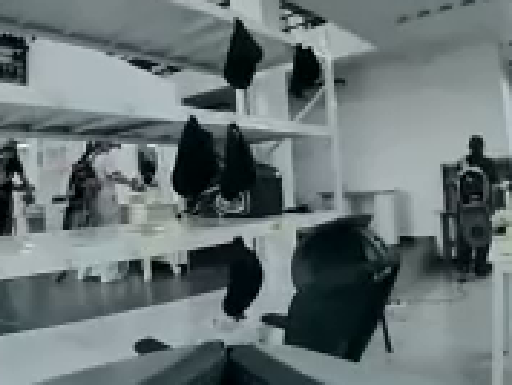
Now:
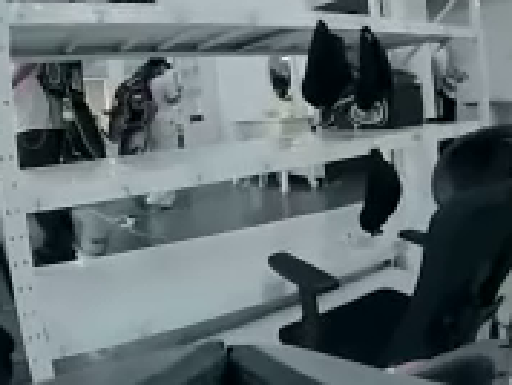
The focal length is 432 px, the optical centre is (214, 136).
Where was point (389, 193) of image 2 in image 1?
[252, 280]
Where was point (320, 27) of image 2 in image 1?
[191, 121]
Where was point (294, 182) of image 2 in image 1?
[157, 269]
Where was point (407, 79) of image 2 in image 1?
[268, 171]
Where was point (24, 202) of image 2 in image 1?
out of view
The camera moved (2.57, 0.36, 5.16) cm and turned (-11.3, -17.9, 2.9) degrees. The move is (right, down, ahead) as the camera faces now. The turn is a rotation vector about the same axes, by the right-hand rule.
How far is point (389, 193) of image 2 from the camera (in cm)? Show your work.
Same point in image 1: (252, 280)
Lens distortion: too large to triangulate
Depth by eye ≈ 131.8 cm
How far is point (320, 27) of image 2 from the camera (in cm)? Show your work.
Same point in image 1: (191, 121)
Lens distortion: small
With the camera's turn undone = (191, 121) rotated by (11.3, 17.9, -2.9) degrees = (327, 29)
Disparity in x = 327 - 320 = 7 px, too small to triangulate
Depth by eye ≈ 125.6 cm
